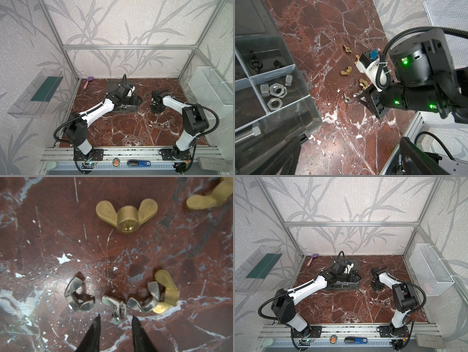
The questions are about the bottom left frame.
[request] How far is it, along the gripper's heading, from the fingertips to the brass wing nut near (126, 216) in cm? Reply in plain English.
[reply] Close to 1.7 cm.
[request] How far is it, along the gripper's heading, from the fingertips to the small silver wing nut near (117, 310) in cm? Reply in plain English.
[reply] Close to 1.1 cm.
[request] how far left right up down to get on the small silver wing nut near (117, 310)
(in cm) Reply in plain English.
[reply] It needs 0.4 cm right and 0.2 cm up.
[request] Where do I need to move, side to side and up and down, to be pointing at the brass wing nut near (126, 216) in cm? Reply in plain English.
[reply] 0.9 cm right and 8.4 cm up, then it's aligned.
